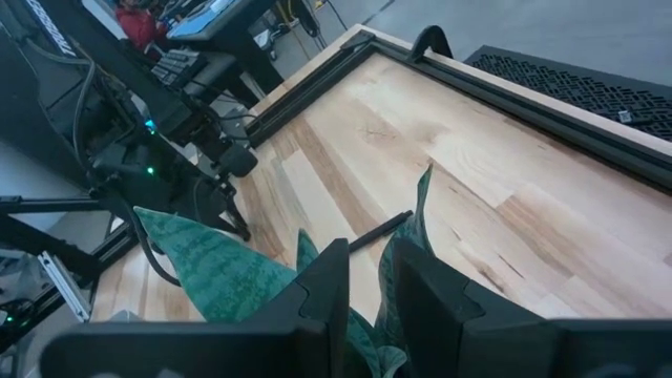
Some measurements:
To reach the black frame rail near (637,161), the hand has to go right.
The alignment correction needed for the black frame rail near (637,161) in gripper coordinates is 242 mm to the right and 20 mm down.
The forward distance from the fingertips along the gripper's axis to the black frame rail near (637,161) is 179 mm.
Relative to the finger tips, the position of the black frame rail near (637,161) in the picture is higher.
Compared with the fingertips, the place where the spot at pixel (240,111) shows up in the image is higher.
